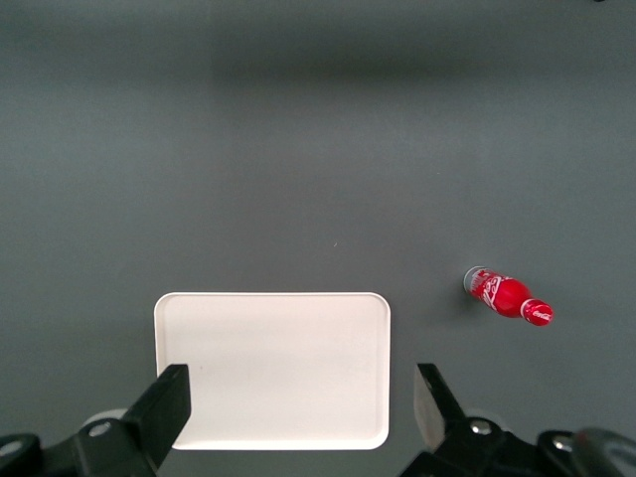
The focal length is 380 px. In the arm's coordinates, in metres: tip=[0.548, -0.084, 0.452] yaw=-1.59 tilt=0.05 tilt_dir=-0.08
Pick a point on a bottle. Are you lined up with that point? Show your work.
Bottle: pixel (507, 296)
Where the gripper would land: (317, 250)
Offset right in the picture ≈ 0.241 m
Offset up in the picture ≈ -0.048 m
Picture right, in the arm's axes = (cos(yaw), sin(yaw)) = (cos(-1.59), sin(-1.59)) = (-0.019, -1.000)
Picture up, in the arm's axes = (-sin(yaw), cos(yaw)) = (1.000, -0.019)
Move = offset right × picture right + offset up × picture up = 0.241 × (-0.019, -1.000) + (-0.048) × (1.000, -0.019) = (-0.053, -0.240) m
Goal = tip + move = (0.548, -0.084) + (-0.053, -0.240) = (0.495, -0.324) m
Distance to move = √((-0.053)² + (-0.240)²) = 0.246 m
Lined up (within 0.02 m)? 0.246 ≥ 0.02, so no
